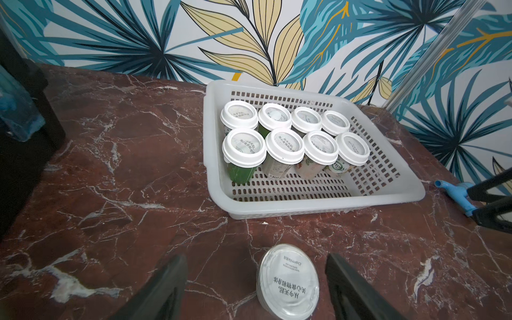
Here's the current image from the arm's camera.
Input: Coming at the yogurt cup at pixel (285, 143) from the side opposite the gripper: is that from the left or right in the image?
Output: right
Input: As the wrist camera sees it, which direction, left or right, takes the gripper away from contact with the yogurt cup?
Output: left
